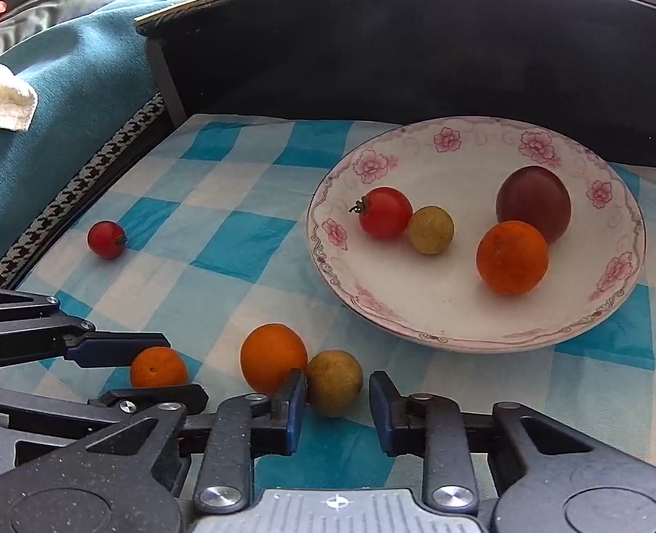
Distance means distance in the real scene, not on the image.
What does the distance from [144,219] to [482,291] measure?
0.841 ft

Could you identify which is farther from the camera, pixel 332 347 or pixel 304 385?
pixel 332 347

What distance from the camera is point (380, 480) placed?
5.42 inches

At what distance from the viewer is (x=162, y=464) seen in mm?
65

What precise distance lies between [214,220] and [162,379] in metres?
0.14

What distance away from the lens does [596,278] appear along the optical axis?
0.16 meters

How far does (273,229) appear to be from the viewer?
25.5 centimetres

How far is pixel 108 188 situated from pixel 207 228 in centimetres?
16.8

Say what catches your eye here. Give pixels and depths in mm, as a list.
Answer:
- sofa [43, 83]: 273 mm
- tan fruit [334, 383]: 137 mm
- bigger orange [273, 357]: 162 mm
- plate [444, 292]: 186 mm

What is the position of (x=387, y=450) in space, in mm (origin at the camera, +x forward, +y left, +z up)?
(94, -15, -48)

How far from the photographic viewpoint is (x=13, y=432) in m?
0.09

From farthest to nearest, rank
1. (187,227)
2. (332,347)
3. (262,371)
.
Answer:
1. (187,227)
2. (332,347)
3. (262,371)

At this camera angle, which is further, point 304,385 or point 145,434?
point 304,385

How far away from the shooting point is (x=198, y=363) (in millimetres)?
195

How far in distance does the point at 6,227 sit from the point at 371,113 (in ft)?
1.09

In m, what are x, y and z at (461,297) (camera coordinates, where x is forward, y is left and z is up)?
(0.181, -0.063, -0.014)

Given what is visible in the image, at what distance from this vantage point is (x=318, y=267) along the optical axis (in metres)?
0.18

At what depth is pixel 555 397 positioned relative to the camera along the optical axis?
0.463 feet
